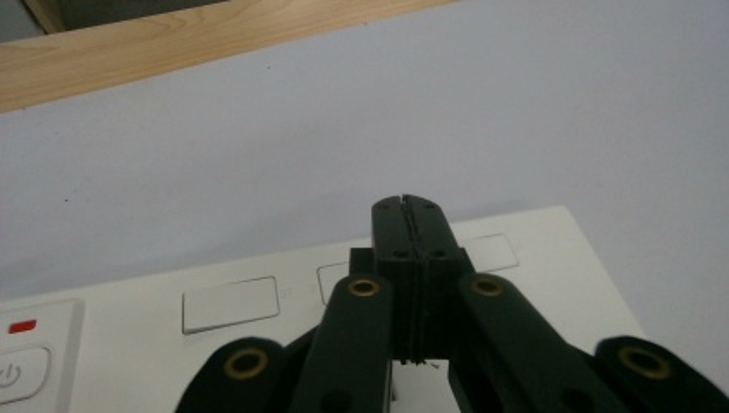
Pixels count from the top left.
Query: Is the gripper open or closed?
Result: The gripper is closed.
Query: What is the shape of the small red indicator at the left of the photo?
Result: The small red indicator is roughly rectangular.
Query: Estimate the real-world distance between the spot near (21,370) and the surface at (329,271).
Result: 9.0cm.
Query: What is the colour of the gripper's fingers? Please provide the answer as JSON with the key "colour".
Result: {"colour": "black"}
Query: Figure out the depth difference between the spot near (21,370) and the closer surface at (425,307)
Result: 2.5cm.
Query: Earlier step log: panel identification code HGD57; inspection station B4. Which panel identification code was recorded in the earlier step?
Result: HGD57
